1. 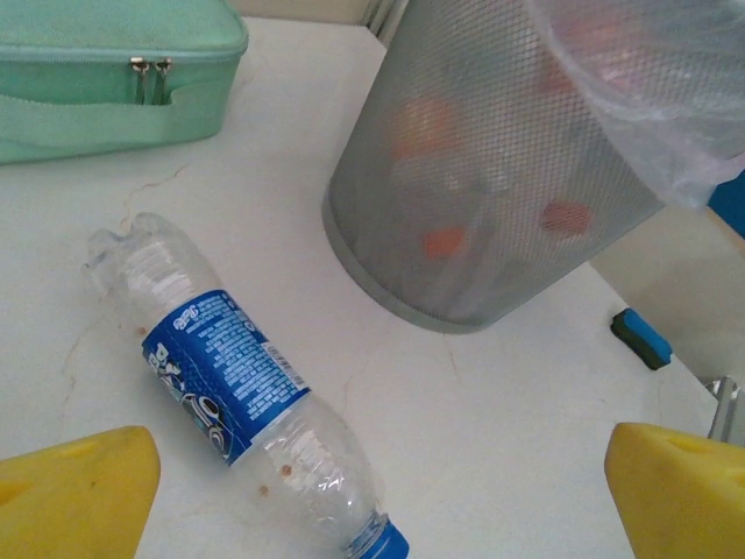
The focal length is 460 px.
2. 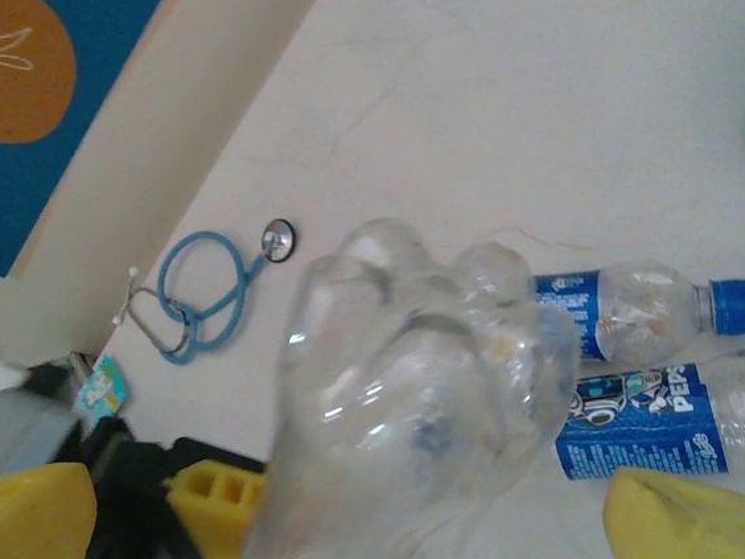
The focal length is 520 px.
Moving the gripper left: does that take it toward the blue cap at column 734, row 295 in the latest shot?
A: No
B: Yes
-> A
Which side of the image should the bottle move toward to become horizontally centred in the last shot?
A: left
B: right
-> A
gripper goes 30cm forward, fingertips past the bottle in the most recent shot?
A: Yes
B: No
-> A
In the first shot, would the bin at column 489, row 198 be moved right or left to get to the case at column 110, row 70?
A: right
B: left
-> B
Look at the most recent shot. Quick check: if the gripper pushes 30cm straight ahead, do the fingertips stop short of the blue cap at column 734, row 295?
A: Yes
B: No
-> B
